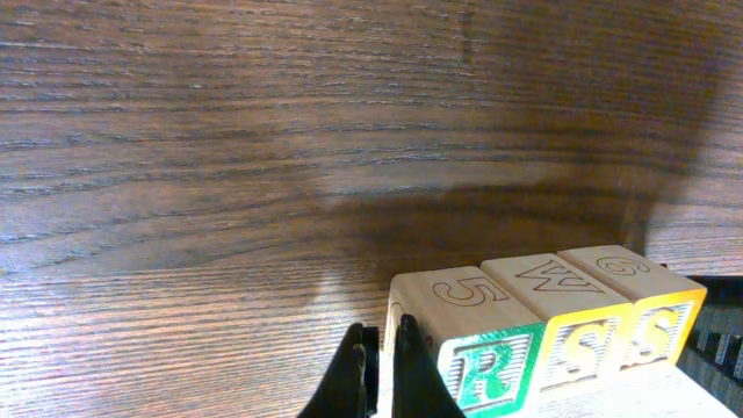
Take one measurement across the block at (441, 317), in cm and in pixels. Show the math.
Real size ≈ 4.6 cm
Endpoints: (393, 279), (528, 386)
Size in pixels = sqrt((528 - 393)^2 + (386 - 279)^2) = 172 px
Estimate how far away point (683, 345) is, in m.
0.12
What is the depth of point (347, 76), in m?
0.09
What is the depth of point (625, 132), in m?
0.12
